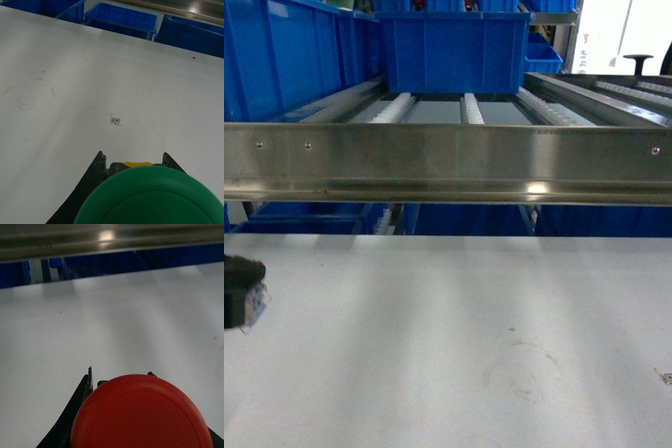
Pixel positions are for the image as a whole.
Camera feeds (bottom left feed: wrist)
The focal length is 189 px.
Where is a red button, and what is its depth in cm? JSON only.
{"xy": [140, 410], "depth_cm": 5.7}
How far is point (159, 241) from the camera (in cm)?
28.3
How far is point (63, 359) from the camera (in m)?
0.265
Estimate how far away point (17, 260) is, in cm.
24.5
